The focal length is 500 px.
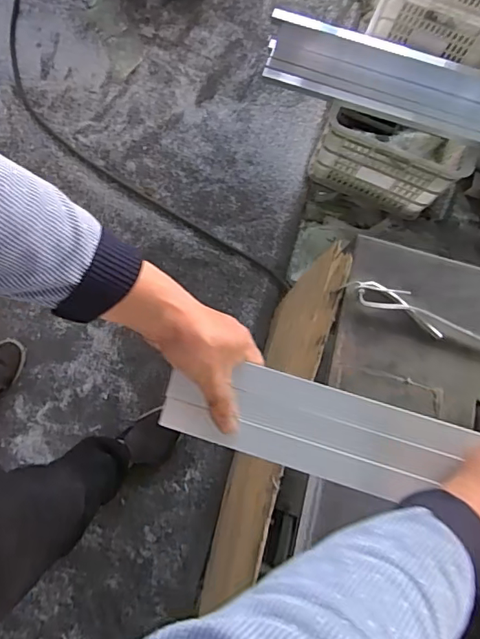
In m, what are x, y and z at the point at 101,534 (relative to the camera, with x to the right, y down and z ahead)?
(-0.352, 0.510, 1.357)

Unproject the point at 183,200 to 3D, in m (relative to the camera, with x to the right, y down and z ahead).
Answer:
(-0.173, -0.371, 1.447)

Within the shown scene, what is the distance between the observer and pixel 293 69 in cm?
117.8

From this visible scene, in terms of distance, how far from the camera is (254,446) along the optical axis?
49.0 centimetres

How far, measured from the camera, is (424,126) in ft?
3.968

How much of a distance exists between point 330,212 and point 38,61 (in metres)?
1.078

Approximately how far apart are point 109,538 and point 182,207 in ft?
2.907

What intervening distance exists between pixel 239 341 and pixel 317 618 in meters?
0.222

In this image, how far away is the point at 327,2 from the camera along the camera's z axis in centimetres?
159.8

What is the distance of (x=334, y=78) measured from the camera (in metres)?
1.184

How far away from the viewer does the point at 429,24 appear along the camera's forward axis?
1.380 metres

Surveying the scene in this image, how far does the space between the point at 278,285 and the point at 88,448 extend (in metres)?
0.648

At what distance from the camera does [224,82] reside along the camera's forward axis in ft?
4.962

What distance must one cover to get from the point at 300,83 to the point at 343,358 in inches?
34.48

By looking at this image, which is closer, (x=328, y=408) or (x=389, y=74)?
(x=328, y=408)

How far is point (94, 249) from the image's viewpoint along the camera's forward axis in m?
0.380

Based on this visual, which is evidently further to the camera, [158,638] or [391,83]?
[391,83]

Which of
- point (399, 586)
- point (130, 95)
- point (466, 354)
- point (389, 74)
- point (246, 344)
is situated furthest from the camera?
point (130, 95)

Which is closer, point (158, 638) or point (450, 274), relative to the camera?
point (158, 638)

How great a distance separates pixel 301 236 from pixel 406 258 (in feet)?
2.823

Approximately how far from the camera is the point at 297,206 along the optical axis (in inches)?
58.13

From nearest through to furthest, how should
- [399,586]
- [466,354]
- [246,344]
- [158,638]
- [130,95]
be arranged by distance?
[158,638]
[399,586]
[246,344]
[466,354]
[130,95]

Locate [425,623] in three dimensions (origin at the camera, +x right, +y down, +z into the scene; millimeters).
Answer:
(106, 169, 339)
